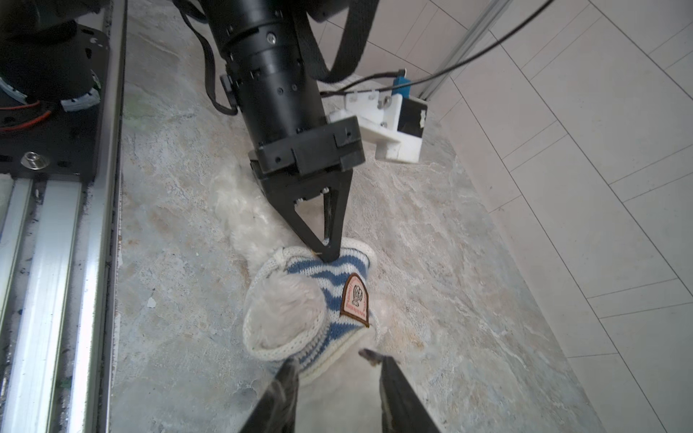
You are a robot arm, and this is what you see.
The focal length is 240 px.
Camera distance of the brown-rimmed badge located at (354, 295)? Close to 19.5 centimeters.
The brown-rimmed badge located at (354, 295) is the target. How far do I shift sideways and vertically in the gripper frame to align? It's 1.9 centimeters right and 4.2 centimeters down.
